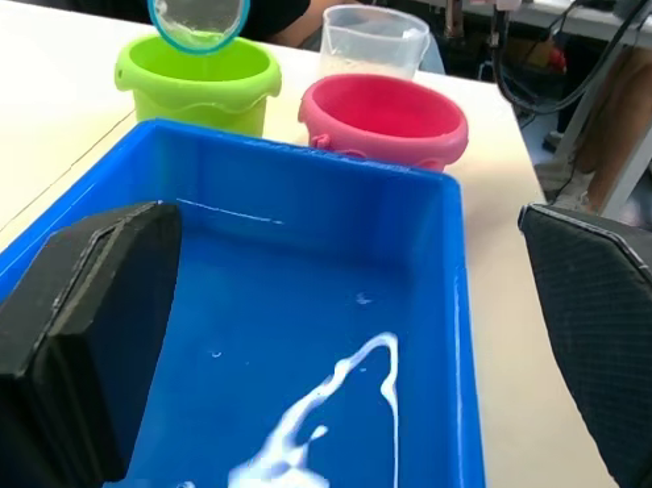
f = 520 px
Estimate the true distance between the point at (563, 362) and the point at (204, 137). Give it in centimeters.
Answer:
26.0
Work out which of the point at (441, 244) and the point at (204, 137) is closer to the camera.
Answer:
point at (441, 244)
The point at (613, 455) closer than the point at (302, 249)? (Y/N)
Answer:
Y
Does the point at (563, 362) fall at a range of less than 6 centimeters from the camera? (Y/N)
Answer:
N
